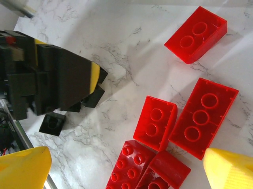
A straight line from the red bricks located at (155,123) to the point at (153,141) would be 0.02 metres long.
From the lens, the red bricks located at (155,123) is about 0.16 metres away.
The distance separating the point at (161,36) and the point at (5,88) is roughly 0.17 metres.
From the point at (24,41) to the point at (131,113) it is 0.13 metres.
